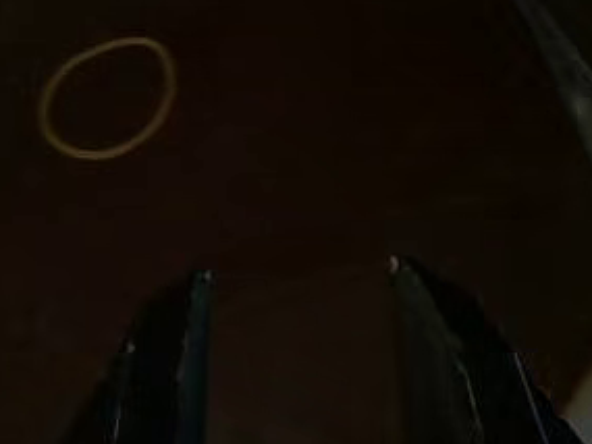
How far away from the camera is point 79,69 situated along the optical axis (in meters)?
0.237

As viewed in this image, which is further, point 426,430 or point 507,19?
point 507,19

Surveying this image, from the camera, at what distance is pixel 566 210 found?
208 millimetres

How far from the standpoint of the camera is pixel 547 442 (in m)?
0.080

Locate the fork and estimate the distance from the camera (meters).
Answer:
(559,63), 0.231 meters

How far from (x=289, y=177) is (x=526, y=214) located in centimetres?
5.8

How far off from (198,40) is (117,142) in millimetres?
40

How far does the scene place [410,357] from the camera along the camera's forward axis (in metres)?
0.103

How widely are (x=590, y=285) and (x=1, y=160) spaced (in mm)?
151

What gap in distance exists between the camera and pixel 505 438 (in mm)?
80

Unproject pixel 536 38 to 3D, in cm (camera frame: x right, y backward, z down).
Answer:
(6.5, -23.6, -5.0)

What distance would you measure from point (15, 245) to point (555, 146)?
13.8cm

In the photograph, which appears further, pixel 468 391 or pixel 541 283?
pixel 541 283

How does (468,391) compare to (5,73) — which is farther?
(5,73)

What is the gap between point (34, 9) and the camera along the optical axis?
9.82 inches

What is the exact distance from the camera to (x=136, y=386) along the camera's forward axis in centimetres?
8.2

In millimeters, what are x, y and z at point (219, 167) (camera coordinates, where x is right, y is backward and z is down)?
(-20, -219, -14)

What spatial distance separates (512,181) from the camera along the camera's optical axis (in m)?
0.213
